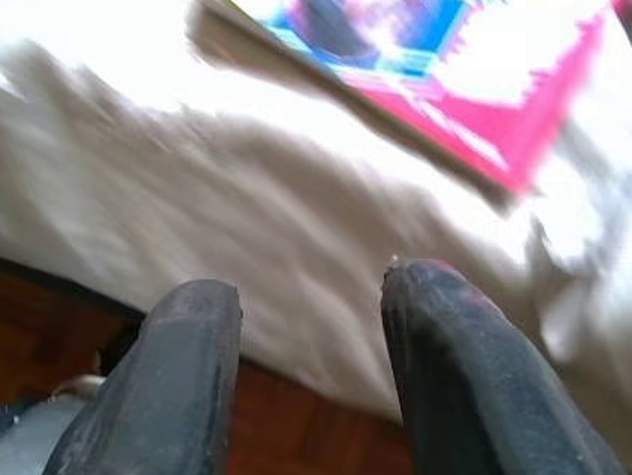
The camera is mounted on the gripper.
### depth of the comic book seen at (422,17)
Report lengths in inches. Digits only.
9.2

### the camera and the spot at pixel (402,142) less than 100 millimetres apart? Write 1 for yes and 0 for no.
0

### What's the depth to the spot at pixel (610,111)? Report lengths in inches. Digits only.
9.6

